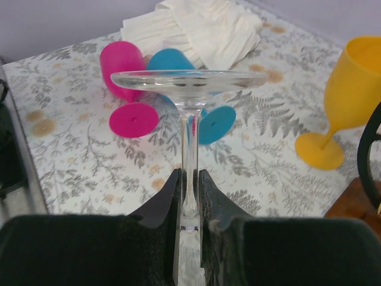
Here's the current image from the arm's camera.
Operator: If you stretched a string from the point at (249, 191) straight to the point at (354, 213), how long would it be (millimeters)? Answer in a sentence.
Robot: The point at (249, 191) and the point at (354, 213) sit about 130mm from each other.
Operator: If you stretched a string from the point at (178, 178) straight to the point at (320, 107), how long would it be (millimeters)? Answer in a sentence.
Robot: The point at (178, 178) and the point at (320, 107) sit about 403mm from each other.
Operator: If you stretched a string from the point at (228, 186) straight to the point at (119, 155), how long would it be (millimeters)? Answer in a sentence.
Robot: The point at (228, 186) and the point at (119, 155) sit about 174mm from each other.
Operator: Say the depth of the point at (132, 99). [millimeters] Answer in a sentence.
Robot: The distance from the camera to the point at (132, 99) is 386mm.
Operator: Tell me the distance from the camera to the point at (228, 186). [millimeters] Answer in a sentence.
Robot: The camera's distance to the point at (228, 186) comes out to 330mm.
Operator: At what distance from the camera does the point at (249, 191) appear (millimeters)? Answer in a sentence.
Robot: By my estimate, the point at (249, 191) is 325mm from the camera.
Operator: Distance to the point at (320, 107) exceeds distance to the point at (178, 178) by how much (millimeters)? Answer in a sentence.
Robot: The offset in depth of the point at (320, 107) relative to the point at (178, 178) is 306mm.
